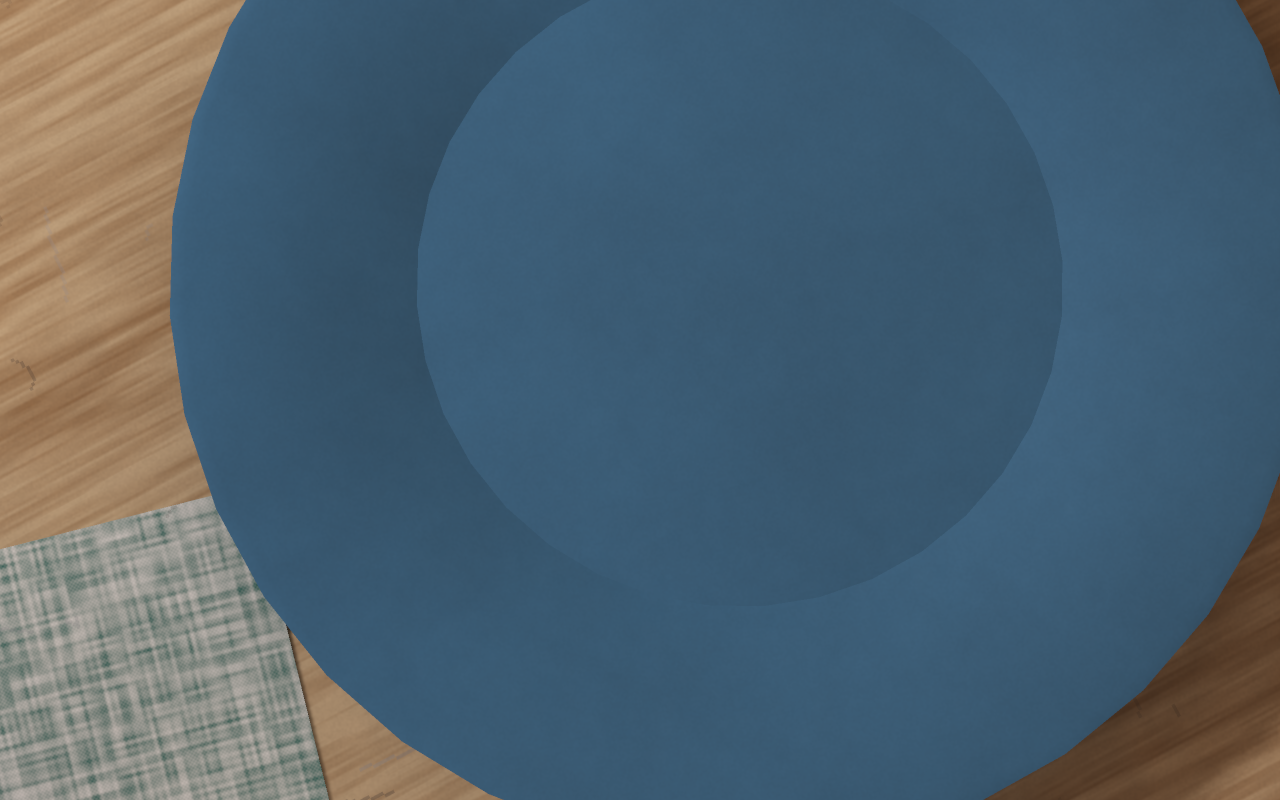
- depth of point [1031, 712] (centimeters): 71.9
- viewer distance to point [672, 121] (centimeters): 73.9
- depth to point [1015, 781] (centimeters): 71.6
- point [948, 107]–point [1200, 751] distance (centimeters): 14.7
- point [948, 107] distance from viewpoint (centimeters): 73.9
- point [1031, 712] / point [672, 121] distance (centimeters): 14.6
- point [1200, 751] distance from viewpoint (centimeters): 73.4
